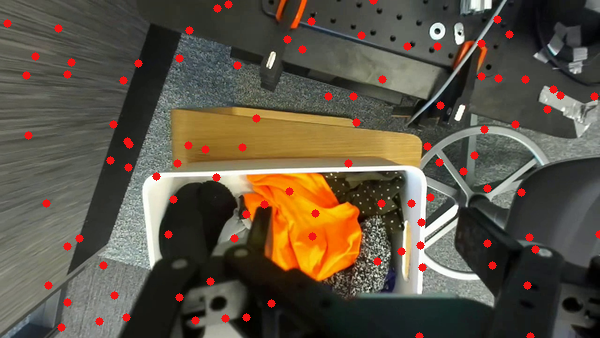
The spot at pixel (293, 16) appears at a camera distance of 39.4 centimetres.
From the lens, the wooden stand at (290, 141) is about 60.7 centimetres away.
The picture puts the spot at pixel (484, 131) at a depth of 107.8 centimetres.
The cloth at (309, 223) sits 56.2 centimetres from the camera.
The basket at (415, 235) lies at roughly 49.6 centimetres from the camera.
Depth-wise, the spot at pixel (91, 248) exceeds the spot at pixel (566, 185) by 61.8 centimetres.
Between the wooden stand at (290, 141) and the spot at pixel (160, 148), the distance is 83.0 centimetres.
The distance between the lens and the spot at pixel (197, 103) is 124.4 centimetres.
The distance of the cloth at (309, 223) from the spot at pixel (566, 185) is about 43.0 centimetres.
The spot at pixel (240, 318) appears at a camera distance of 11.4 centimetres.
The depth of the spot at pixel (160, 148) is 127.0 centimetres.
